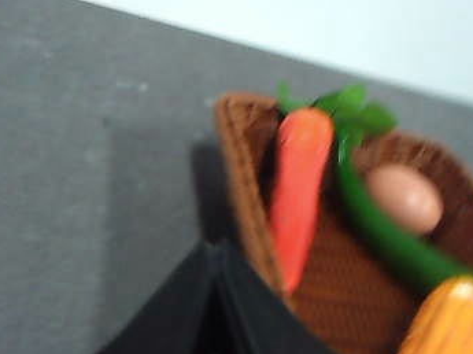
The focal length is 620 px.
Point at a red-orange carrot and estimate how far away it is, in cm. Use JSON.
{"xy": [298, 190], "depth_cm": 38.9}
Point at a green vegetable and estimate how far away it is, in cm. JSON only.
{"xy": [391, 238], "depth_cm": 40.5}
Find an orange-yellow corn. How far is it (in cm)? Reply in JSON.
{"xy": [450, 353], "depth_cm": 28.6}
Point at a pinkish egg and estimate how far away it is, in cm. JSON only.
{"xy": [405, 195], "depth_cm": 43.9}
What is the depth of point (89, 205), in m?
0.392
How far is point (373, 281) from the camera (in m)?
0.392
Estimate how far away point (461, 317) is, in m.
0.308
